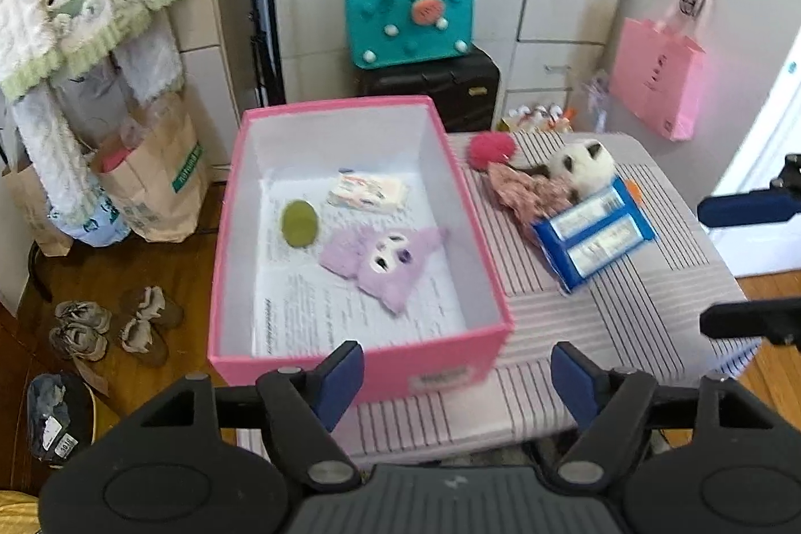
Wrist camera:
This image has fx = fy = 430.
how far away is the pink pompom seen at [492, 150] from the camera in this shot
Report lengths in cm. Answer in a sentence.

Along the camera's viewing axis, the pink pompom seen at [492, 150] is 52.5 cm out.

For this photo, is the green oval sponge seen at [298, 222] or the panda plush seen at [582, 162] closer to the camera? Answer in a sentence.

Of the green oval sponge seen at [298, 222] and the panda plush seen at [582, 162], the lower depth value goes to the green oval sponge.

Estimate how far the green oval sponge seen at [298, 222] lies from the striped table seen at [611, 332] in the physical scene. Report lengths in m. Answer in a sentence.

distance from the striped table seen at [611, 332] to the green oval sponge seen at [298, 222] is roughly 0.340 m

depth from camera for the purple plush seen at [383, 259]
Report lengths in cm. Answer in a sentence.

The range from the camera to the purple plush seen at [383, 259] is 39.0 cm.

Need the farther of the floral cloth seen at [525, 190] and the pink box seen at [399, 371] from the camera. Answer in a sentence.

Of the floral cloth seen at [525, 190] and the pink box seen at [399, 371], the one with the larger depth is the floral cloth.

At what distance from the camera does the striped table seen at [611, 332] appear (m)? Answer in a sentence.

The depth of the striped table seen at [611, 332] is 0.413 m.

